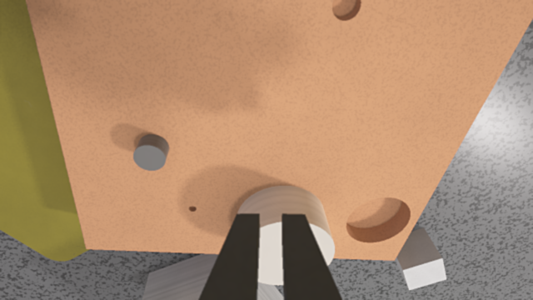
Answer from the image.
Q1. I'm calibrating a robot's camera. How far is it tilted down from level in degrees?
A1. 55

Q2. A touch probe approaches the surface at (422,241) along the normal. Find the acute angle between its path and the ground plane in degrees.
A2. 0

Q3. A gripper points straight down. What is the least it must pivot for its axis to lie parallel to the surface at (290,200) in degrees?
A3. 0

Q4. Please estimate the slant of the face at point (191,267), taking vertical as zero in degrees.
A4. 0

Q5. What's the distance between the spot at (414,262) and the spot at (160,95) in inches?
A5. 8

